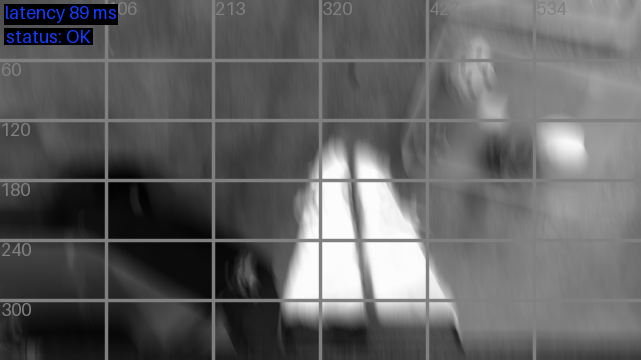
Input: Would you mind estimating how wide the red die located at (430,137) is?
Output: Looks like 4.8 centimeters.
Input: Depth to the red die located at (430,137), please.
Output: Estimated at 43.6 centimeters.
